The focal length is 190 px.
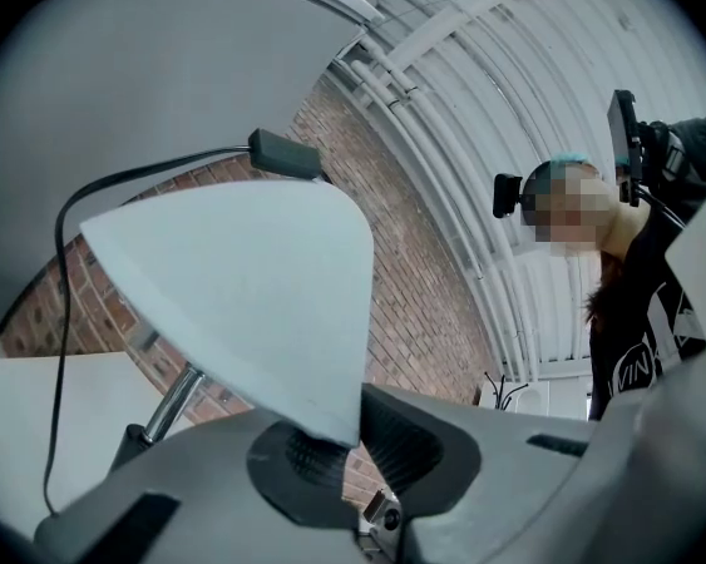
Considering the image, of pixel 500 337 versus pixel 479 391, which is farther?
pixel 500 337

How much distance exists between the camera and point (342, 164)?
932 mm

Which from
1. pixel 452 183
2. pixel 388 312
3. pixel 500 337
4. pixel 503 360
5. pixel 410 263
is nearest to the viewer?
pixel 388 312

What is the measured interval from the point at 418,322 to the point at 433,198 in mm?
1111

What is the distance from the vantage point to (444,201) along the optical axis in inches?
51.45

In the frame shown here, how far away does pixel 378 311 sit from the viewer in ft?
2.697

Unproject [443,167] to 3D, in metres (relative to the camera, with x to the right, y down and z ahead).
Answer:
(0.639, -0.827, 1.177)

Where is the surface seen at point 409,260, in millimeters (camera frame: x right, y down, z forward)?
(328, -130, 1079)

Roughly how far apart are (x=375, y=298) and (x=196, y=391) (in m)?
0.722

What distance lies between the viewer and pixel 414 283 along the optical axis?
41.41 inches

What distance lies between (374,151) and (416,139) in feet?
1.056

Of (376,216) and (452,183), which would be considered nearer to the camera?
(376,216)

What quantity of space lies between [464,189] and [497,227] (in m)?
0.520

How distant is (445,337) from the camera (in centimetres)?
115.6

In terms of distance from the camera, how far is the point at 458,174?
1452mm

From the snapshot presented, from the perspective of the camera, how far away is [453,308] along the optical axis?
131.2 centimetres

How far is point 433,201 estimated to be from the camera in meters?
1.501

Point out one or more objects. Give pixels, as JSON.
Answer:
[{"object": "shade", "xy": [251, 286]}]
